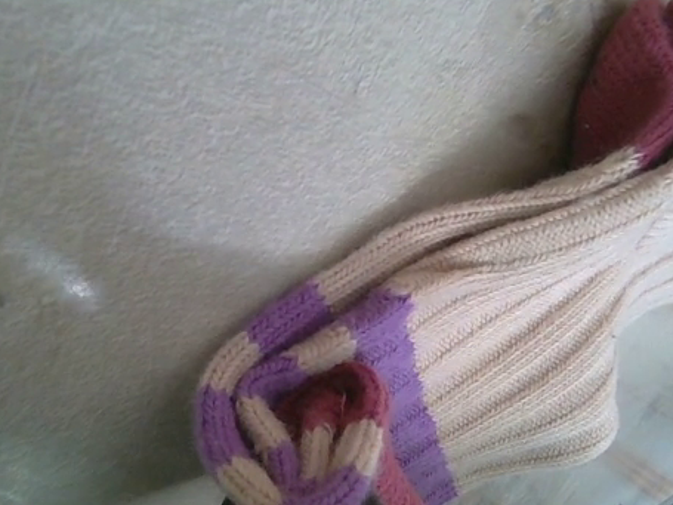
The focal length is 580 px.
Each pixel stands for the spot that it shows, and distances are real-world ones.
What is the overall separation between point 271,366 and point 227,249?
18mm

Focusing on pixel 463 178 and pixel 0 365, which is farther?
pixel 463 178

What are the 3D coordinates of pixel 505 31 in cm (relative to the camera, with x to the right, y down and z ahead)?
(2.7, -3.5, 9.7)

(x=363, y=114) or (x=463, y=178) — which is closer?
(x=363, y=114)

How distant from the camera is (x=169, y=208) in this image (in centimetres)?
7.1

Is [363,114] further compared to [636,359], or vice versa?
[636,359]

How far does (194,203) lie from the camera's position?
73 mm

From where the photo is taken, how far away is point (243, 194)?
0.252 feet

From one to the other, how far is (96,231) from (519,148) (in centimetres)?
8.2

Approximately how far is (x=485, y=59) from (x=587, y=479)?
0.804 feet

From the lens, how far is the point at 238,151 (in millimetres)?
74

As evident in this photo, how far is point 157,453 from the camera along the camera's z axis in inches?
3.44

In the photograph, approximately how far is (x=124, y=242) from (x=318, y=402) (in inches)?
1.40

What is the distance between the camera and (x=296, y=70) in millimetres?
74

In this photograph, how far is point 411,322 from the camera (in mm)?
96

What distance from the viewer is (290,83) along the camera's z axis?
7.5 centimetres

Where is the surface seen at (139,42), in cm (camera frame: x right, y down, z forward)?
(-2.1, -2.2, 6.0)
